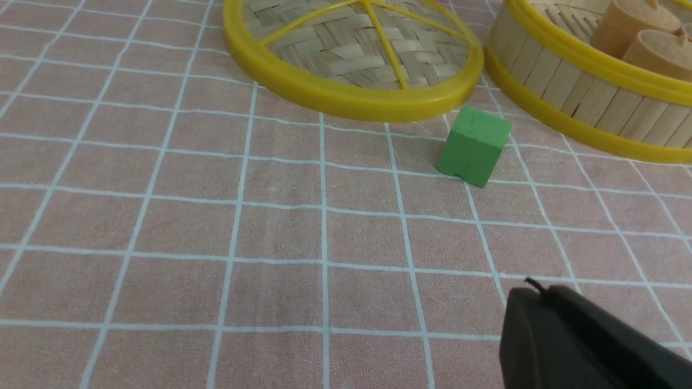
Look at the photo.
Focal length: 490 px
<question>In relation to the green cube at (479,134), is the lid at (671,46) right or left in the image?</question>
<answer>right</answer>
<question>Is the gripper opening of 0.06 m too narrow to fit around the green cube at (479,134)? Yes or no?</question>
<answer>no</answer>
<question>Which way along the image's horizontal axis does the basket at (368,60) need to go to meet the lid? Reply with left or right.</question>
<answer>right</answer>
<question>In the image, to move the lid to the green cube at (479,134), is the direction down or up?</question>
<answer>down</answer>
